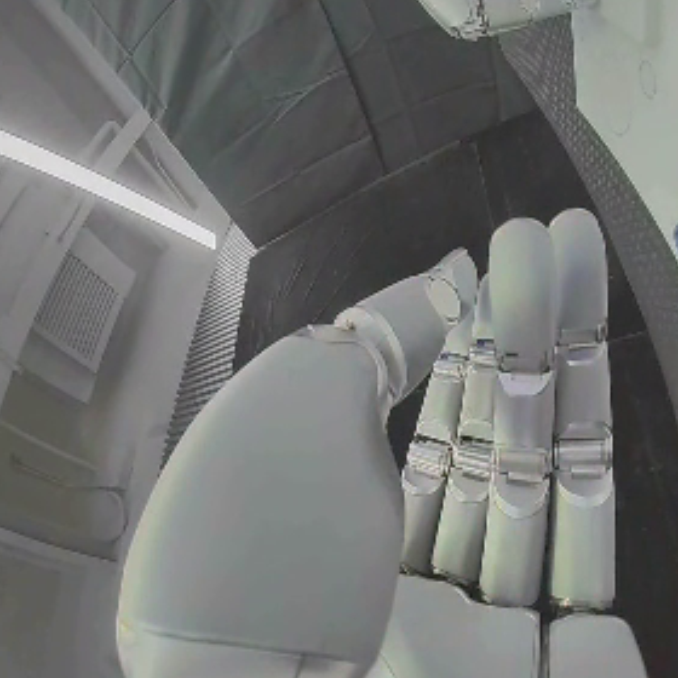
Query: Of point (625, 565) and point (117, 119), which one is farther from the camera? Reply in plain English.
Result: Point (117, 119) is more distant.
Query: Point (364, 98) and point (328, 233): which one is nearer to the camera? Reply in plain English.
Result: The nearer one is point (364, 98).
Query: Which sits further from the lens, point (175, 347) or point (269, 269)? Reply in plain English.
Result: The more distant is point (175, 347).
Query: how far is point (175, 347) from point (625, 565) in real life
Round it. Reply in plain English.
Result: I get 2.0 m.
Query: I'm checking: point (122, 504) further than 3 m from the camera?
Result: no
